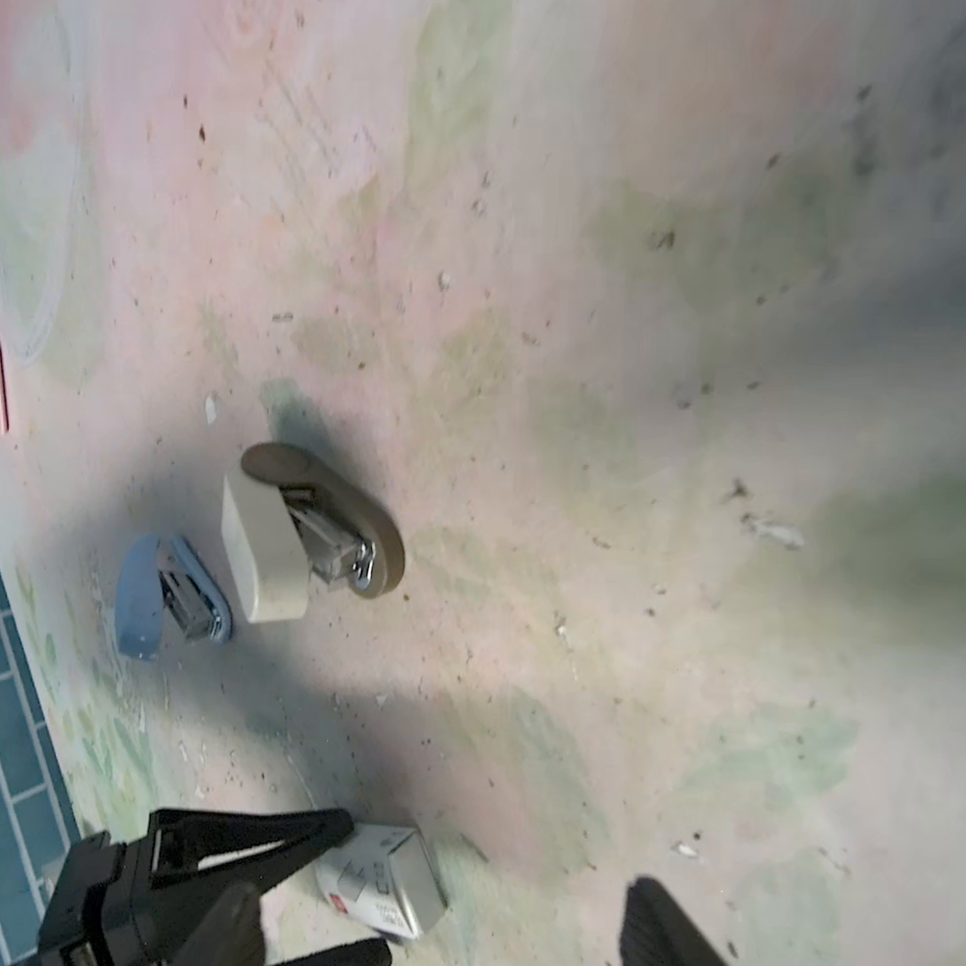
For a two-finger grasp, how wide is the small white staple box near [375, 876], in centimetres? Just about 4.2cm.
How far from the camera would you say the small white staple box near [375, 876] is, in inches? Roughly 9.5in.
